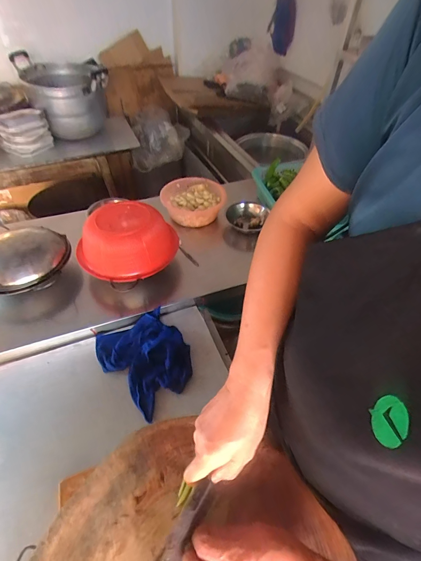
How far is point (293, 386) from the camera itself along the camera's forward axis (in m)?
0.349

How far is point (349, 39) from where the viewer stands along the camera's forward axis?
806 mm

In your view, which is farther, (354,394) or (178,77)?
(178,77)

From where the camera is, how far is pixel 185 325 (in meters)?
0.720

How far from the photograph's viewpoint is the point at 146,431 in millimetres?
472

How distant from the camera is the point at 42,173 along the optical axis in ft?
4.359

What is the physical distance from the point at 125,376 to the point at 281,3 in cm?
145.9

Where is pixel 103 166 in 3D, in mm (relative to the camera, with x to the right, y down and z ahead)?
(-492, -524, 1408)

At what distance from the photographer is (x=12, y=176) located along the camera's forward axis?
1.251m

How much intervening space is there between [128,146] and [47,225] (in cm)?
59.9

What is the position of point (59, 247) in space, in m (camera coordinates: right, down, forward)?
(-0.381, -0.084, 0.768)

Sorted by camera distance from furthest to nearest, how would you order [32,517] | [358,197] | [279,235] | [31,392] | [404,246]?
[31,392]
[32,517]
[279,235]
[358,197]
[404,246]

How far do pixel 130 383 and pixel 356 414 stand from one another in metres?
0.463

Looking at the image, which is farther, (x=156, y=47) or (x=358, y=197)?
(x=156, y=47)

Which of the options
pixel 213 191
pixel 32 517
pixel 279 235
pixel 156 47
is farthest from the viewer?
pixel 156 47

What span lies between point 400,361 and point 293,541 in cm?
26.7

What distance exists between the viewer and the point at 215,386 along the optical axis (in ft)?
2.110

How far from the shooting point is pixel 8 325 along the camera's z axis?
2.411 feet

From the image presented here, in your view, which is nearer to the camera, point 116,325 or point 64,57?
point 116,325

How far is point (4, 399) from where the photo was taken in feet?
1.914

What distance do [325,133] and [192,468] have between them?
0.411 meters

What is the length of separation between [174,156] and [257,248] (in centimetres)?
136.3

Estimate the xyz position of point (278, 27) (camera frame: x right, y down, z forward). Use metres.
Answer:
(0.278, -1.039, 1.253)
